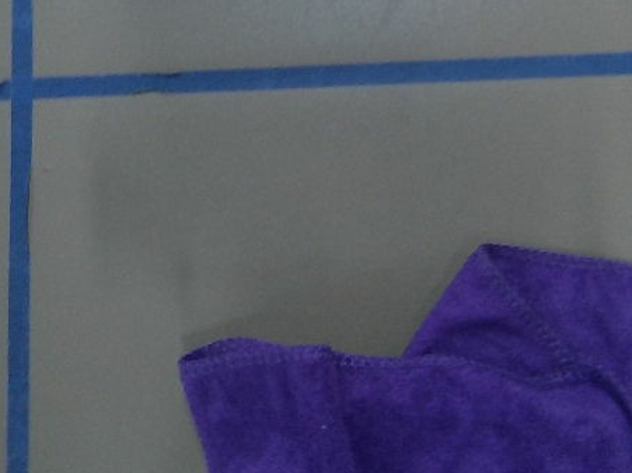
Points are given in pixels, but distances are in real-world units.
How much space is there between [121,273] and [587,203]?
0.203 metres

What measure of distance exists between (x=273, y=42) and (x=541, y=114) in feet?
0.394

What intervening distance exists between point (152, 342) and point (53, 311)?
0.150 feet

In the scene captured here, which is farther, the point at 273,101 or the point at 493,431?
the point at 273,101

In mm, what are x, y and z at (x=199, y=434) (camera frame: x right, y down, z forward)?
(-47, 80, 267)

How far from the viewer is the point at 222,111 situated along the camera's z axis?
0.282 metres

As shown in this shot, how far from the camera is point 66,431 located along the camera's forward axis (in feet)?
0.931

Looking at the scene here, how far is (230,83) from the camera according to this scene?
0.282 m

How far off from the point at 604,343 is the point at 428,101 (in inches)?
4.90

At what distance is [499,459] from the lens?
25.5 cm

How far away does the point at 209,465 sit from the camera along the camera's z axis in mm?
266

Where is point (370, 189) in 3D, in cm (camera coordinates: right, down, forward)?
(2.4, -2.0, 28.0)

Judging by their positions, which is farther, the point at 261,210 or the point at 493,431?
the point at 261,210

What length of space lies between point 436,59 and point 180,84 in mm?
113

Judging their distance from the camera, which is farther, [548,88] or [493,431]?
[548,88]

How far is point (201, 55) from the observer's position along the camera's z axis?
0.927 feet

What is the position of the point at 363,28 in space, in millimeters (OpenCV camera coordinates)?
(21, -91, 280)

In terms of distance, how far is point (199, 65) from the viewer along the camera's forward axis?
0.283 m

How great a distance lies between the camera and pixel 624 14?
0.276m

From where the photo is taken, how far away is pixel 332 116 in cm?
28.1

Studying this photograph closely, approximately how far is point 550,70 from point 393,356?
0.140 meters
